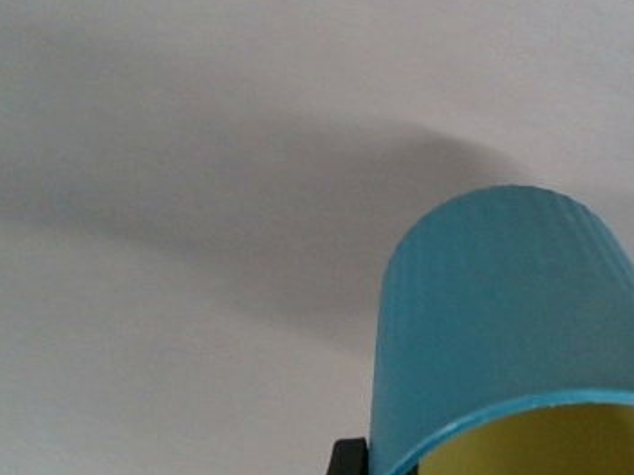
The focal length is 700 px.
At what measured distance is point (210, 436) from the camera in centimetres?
33.0

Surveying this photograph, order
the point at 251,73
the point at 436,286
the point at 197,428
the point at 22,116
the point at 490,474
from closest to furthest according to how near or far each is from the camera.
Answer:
the point at 436,286 → the point at 490,474 → the point at 251,73 → the point at 22,116 → the point at 197,428

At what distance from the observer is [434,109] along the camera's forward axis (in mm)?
257

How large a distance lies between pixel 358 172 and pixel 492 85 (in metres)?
0.06

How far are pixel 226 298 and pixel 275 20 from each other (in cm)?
11.6

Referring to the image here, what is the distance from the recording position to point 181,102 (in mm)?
276

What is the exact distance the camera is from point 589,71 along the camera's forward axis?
24.0cm

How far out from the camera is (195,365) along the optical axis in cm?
31.7

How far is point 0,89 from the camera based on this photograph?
290 mm

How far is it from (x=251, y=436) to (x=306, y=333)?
6.0 centimetres

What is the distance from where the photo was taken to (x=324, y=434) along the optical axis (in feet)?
1.05

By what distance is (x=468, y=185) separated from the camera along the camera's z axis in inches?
10.43

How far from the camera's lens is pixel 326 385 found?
1.017 ft

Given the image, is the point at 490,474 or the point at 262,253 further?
the point at 262,253

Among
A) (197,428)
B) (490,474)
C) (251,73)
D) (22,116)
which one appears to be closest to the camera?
(490,474)

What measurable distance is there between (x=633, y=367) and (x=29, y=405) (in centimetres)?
29.8

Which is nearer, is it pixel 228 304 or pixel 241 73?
pixel 241 73

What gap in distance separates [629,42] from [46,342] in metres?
0.27

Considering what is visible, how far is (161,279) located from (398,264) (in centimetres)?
14.2

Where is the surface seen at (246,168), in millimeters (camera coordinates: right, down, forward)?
(-27, -27, 280)

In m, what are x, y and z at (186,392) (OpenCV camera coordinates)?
(-0.056, 0.069, 0.323)

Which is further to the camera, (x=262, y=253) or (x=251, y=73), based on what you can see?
(x=262, y=253)

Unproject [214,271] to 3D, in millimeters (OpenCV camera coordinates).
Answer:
(-41, 14, 299)
